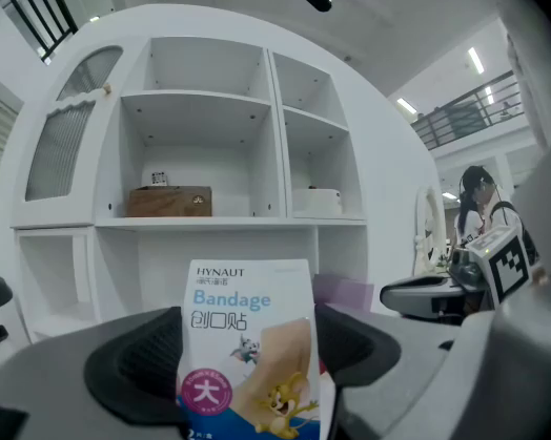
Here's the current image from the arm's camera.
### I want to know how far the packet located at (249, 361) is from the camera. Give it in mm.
62 millimeters.

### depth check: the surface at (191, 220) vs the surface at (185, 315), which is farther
The surface at (191, 220).

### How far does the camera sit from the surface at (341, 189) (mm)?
556 millimeters.

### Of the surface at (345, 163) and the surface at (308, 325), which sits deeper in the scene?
The surface at (345, 163).

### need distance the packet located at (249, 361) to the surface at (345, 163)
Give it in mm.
601 millimeters.

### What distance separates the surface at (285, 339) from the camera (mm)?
73 millimeters.

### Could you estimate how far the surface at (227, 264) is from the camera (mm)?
90 millimeters.

